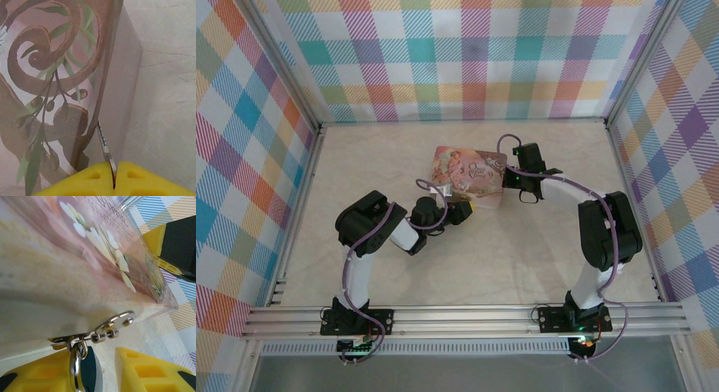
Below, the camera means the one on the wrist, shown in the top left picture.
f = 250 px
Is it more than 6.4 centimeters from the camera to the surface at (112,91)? Yes
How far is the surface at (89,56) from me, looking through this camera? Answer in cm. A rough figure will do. Approximately 9 centimeters
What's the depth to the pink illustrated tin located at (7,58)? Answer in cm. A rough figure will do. Approximately 10 centimeters
